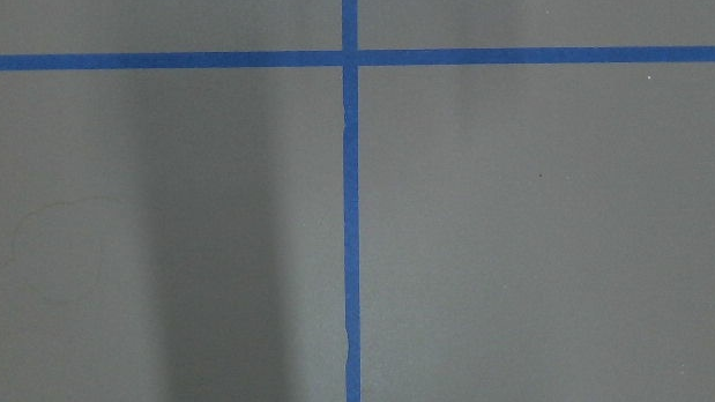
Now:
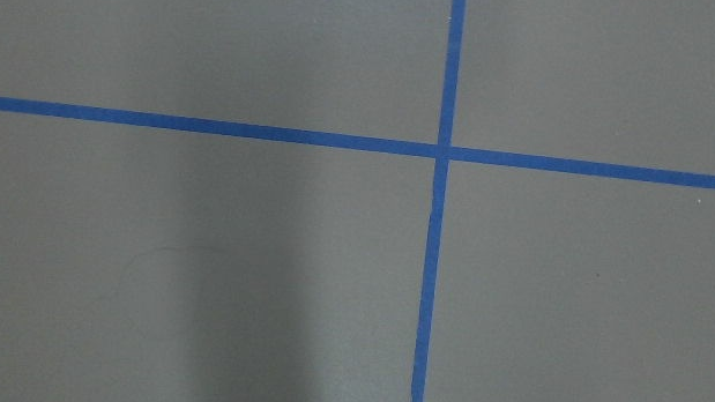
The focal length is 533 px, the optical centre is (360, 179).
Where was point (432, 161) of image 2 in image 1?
[340, 69]
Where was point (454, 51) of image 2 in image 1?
out of view
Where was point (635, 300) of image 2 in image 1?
[585, 200]
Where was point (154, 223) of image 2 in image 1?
[40, 176]
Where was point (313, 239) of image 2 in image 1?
[217, 173]
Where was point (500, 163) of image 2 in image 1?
[416, 62]
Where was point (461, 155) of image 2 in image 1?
[369, 59]
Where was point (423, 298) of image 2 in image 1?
[347, 224]
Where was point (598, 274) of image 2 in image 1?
[540, 175]
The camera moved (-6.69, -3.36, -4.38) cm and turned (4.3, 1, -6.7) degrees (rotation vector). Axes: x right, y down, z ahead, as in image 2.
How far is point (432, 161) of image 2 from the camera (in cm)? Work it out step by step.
Same point in image 1: (340, 69)
Lens distortion: small
Without the rotation = (340, 69) rotated by (-4.3, -1, 6.7) degrees = (342, 108)
Parallax in x = 342 − 432 = -90 px
Pixels from centre = 342 − 360 = -18 px
Depth = (focal length × move right − pixels from centre × move ahead) / parallax = (533 × (-6.69) − (-18) × (-4.38)) / (-90) = (-3565.77 − 78.84) / (-90) = -3644.61 / (-90) = 40.5 cm
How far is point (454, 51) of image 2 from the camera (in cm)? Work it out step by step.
Same point in image 1: out of view, so can't triangulate
Depth ≈ 39.5 cm
